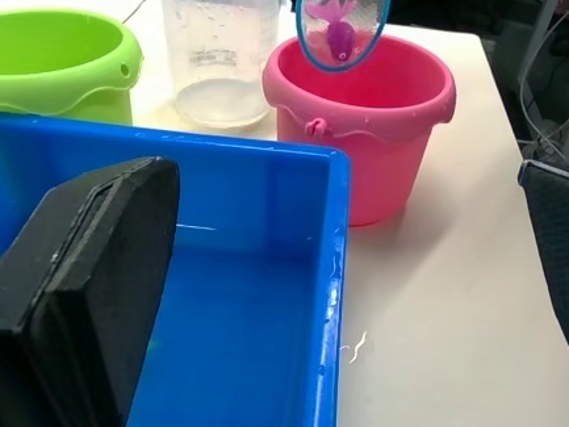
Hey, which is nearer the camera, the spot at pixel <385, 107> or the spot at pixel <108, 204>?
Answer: spot at pixel <108, 204>
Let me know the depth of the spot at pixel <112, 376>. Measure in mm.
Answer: 67
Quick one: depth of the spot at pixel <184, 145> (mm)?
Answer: 256
